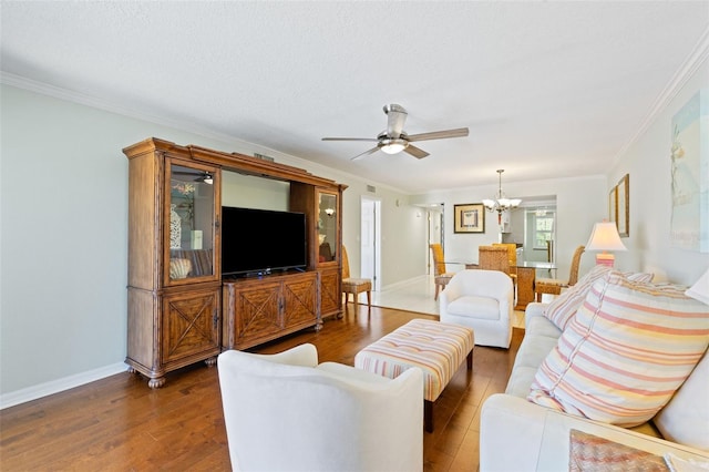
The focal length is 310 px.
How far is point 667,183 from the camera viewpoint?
2.48m

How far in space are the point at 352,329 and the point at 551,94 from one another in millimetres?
3230

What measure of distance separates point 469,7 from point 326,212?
312 cm

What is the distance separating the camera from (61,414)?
2119 mm

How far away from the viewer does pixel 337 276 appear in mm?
4453

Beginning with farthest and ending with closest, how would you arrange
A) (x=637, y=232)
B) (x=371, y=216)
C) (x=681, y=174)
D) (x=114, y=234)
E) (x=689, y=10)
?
1. (x=371, y=216)
2. (x=637, y=232)
3. (x=114, y=234)
4. (x=681, y=174)
5. (x=689, y=10)

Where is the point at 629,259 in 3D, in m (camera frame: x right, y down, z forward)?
(3.37, 0.29, 3.79)

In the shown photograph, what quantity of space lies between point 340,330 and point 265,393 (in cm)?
299

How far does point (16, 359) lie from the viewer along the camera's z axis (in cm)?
225

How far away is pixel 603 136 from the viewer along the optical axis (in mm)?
3629

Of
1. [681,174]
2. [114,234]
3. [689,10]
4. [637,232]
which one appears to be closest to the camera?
[689,10]

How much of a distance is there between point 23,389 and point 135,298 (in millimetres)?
889

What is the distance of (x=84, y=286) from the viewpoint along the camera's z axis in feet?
8.48

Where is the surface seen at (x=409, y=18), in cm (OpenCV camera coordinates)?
(29, -115, 164)

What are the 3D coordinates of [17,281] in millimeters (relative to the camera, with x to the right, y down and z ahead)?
(-2462, 335, 2262)

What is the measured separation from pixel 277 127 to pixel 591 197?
19.5 ft

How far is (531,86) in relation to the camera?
7.90ft

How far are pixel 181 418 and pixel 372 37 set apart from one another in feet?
8.87

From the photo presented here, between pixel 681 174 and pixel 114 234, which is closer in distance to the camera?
pixel 681 174

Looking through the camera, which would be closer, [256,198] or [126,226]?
[126,226]

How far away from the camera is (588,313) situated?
1.28m

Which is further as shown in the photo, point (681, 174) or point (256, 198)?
point (256, 198)

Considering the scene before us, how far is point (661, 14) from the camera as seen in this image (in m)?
1.61
